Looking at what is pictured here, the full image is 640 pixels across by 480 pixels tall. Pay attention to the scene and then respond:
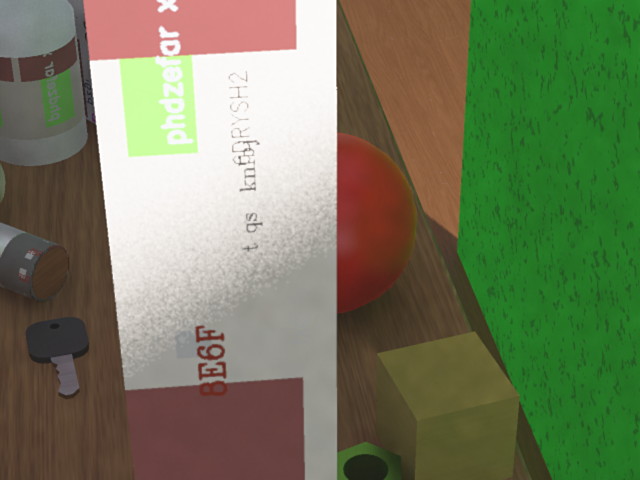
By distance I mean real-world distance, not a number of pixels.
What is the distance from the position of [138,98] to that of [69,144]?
43.7 cm

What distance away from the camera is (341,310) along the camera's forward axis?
0.615m

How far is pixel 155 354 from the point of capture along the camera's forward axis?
0.351m

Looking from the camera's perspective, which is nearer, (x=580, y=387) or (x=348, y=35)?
(x=348, y=35)

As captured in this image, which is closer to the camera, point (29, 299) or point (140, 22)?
point (140, 22)

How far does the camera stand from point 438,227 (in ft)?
6.102

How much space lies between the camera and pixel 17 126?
724 millimetres

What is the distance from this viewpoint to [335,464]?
1.237 feet

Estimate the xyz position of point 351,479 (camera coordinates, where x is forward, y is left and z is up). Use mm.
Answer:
(548, -12, -88)

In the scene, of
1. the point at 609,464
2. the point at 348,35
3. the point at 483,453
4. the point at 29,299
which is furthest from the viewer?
the point at 609,464

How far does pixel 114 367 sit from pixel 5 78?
17.8cm

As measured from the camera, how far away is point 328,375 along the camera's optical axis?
1.181 ft

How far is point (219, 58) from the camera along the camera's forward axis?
30.9cm

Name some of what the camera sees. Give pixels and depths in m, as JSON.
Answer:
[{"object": "block", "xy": [447, 410], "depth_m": 0.524}]

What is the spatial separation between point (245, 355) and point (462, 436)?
19.5cm

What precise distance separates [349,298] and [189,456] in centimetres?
24.2

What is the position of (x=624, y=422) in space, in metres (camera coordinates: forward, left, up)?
(1.247, -0.256, -0.153)

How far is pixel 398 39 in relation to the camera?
228.6cm
